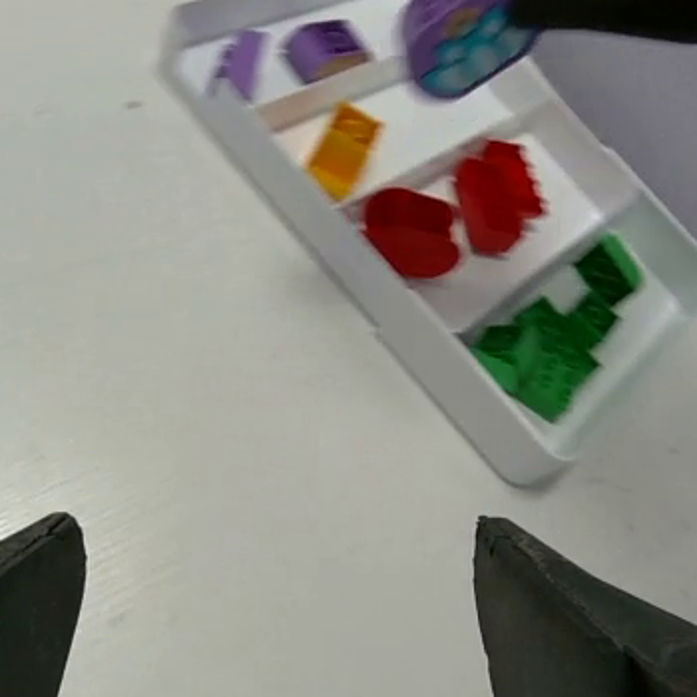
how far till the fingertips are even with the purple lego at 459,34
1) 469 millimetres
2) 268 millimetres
2
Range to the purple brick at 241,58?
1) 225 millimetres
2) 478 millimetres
2
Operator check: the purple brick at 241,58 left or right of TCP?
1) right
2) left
2
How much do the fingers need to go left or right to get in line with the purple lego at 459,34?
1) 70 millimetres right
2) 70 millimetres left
1
